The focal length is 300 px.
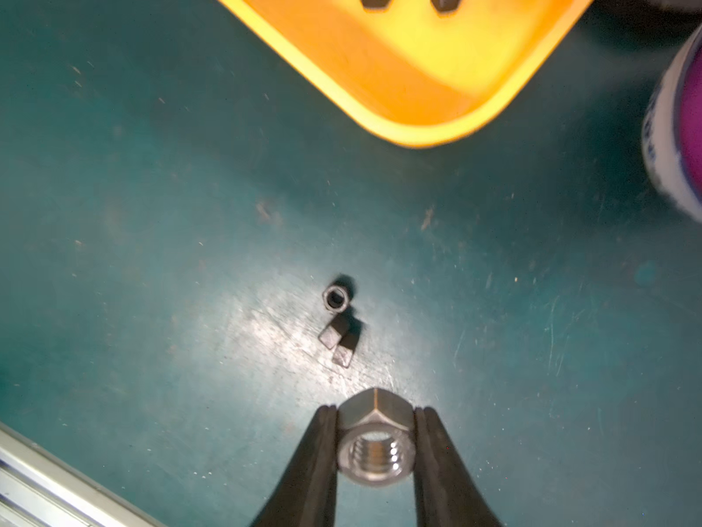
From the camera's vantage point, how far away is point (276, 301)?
0.218 m

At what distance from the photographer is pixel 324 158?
0.203 metres

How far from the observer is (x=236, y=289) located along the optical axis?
0.729 feet

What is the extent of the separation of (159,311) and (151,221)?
2.48 inches

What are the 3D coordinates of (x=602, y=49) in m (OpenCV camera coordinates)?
(0.153, -0.121, 0.169)

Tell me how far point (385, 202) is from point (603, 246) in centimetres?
14.1

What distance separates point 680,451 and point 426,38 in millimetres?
298

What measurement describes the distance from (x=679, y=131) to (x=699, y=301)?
113mm

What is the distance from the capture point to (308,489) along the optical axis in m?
0.065

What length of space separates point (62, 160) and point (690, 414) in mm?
468

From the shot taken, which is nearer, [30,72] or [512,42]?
[512,42]

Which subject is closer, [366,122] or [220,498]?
[366,122]

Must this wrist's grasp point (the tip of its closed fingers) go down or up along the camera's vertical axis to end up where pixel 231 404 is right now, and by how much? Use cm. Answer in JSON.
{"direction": "down", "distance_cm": 5.1}

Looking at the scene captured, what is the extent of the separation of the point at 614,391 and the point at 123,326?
355mm

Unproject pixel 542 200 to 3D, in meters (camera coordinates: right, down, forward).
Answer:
(0.123, -0.038, 0.183)

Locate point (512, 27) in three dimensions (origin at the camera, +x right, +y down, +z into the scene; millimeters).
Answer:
(99, -135, 173)

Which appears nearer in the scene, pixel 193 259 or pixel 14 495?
pixel 193 259

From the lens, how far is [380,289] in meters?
0.205

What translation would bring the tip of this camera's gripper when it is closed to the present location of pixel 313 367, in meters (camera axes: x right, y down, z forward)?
(-0.032, 0.021, 0.122)

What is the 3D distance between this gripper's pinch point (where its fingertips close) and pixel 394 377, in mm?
119

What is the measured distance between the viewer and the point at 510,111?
0.594ft

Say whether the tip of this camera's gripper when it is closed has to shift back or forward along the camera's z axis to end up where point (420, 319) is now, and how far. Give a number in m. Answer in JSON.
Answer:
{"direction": "forward", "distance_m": 0.106}

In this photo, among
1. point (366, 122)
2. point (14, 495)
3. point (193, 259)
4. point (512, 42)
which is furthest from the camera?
point (14, 495)

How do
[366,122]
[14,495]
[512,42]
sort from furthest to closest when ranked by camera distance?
[14,495], [512,42], [366,122]

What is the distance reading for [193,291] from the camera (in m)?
0.228

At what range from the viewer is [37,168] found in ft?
0.780

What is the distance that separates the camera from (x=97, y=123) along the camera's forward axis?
0.227 metres
